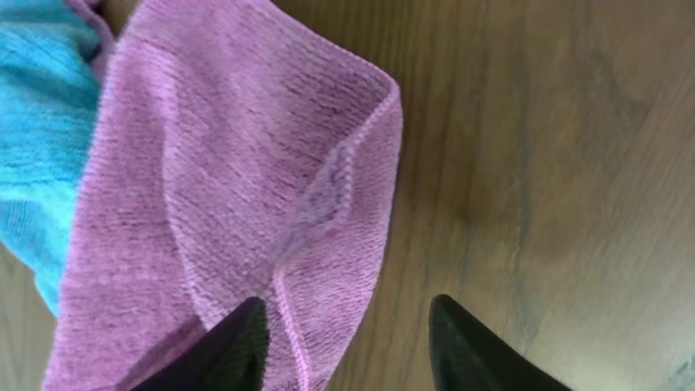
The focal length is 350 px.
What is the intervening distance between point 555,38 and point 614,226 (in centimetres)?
5.9

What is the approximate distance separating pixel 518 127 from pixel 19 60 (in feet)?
0.724

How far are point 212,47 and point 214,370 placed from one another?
0.139 m

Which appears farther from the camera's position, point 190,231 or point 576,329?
point 190,231

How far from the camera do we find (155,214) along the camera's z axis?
16.7cm

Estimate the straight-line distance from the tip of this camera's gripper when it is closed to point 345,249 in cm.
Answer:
3.7

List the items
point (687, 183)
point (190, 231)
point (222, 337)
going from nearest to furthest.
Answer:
point (222, 337) → point (687, 183) → point (190, 231)

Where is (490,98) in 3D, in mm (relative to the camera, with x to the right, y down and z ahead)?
(48, -31, 116)

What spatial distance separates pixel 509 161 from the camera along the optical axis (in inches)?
4.55

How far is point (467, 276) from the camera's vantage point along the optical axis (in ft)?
0.421

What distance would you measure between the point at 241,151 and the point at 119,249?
7.3 cm

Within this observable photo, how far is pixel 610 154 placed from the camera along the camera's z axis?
10.2 centimetres

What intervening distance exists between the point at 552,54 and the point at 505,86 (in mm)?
15

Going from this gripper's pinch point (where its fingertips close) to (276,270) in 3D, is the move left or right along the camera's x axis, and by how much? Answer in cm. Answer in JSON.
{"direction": "left", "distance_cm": 2.3}

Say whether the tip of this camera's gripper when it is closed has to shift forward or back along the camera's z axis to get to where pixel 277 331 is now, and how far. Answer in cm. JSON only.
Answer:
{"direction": "forward", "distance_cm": 4.0}

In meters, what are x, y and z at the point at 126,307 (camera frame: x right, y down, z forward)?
(-0.106, 0.055, 0.170)

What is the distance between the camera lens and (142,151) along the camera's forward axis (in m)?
0.159

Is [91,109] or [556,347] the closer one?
[556,347]

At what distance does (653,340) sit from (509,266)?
4.3cm

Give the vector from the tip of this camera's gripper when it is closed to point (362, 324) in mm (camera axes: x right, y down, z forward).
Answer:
(8, 22, 59)

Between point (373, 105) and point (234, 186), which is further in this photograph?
point (234, 186)

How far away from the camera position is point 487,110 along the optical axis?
0.117m

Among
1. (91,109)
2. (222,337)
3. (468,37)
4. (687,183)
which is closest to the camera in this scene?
(222,337)

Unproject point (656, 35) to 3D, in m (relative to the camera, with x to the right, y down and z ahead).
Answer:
(0.083, -0.042, 0.093)

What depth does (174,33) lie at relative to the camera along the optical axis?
0.150 metres

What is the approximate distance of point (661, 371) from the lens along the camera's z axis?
0.104 m

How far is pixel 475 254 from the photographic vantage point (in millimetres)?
126
